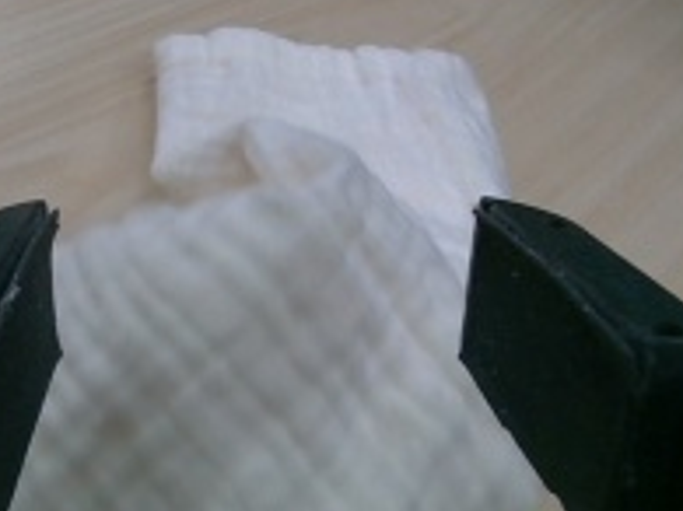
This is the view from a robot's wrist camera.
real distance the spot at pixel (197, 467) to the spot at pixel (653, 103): 0.27 metres.
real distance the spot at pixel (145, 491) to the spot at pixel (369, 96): 0.16 metres.
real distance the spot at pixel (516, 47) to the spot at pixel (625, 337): 0.28 metres.
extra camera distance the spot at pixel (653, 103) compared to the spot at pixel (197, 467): 0.19 metres.
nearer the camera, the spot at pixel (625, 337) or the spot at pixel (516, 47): The spot at pixel (625, 337).
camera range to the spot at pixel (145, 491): 0.15 metres.
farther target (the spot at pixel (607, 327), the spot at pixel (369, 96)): The spot at pixel (369, 96).
